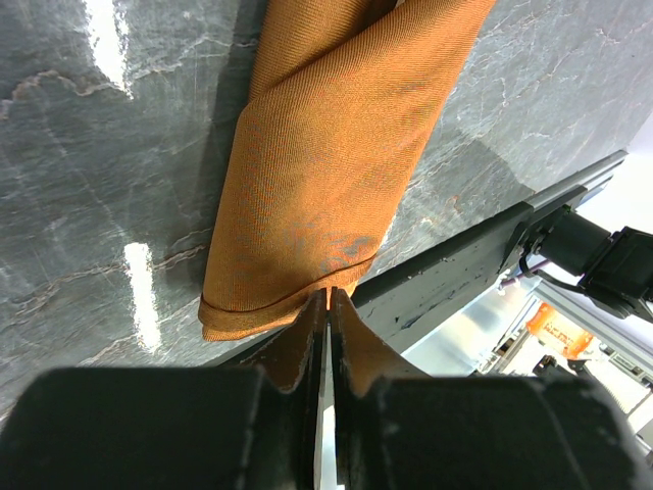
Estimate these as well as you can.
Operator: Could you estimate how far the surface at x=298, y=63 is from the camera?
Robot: I'd estimate 10.1 cm.
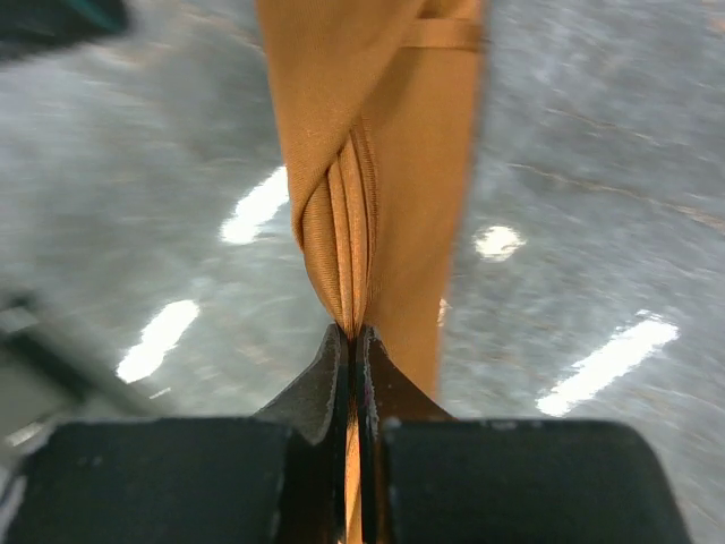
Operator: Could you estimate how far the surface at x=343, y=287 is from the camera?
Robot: I'd estimate 13.9 cm.
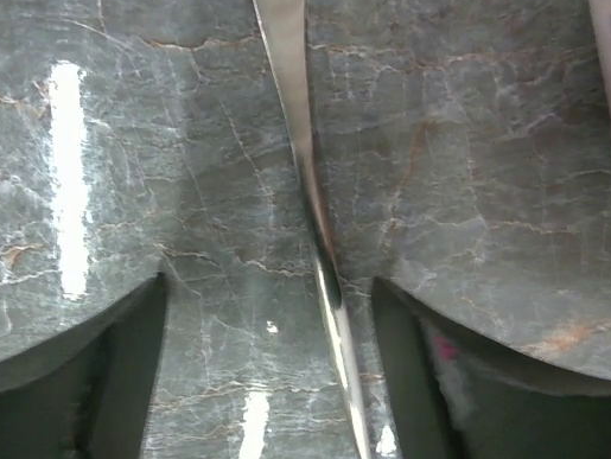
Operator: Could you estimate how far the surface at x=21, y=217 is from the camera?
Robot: I'd estimate 13.6 cm.
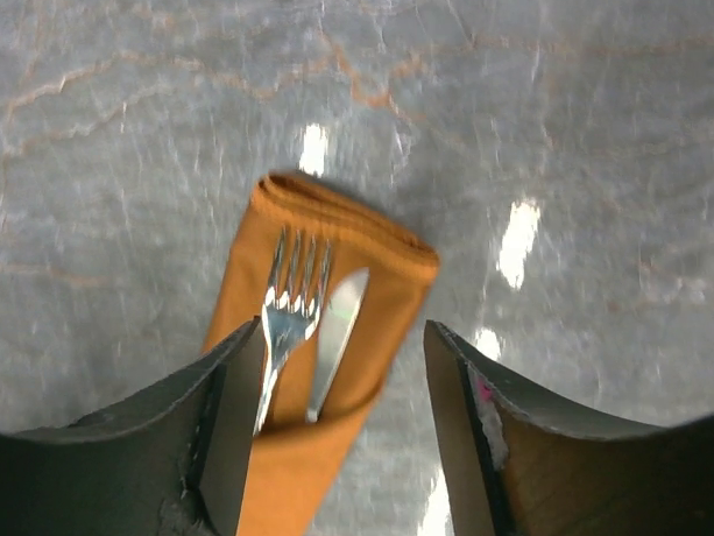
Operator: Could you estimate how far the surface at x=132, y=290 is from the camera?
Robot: I'd estimate 23.3 cm.
